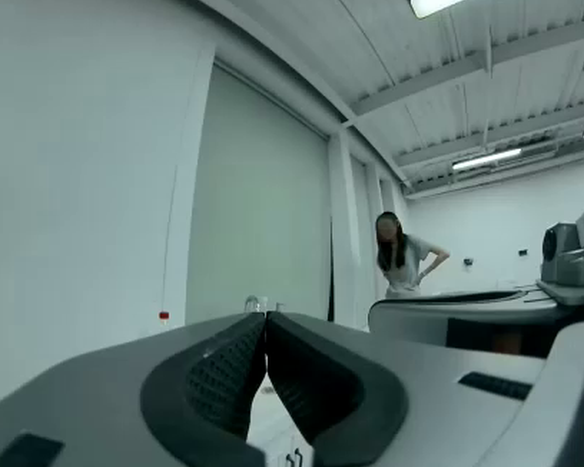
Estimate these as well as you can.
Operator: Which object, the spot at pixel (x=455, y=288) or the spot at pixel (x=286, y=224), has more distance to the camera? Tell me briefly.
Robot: The spot at pixel (x=455, y=288).
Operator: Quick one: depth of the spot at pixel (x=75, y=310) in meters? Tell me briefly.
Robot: Its depth is about 0.51 m.
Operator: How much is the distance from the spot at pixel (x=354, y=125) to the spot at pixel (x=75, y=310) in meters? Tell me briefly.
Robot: The distance is about 2.97 m.
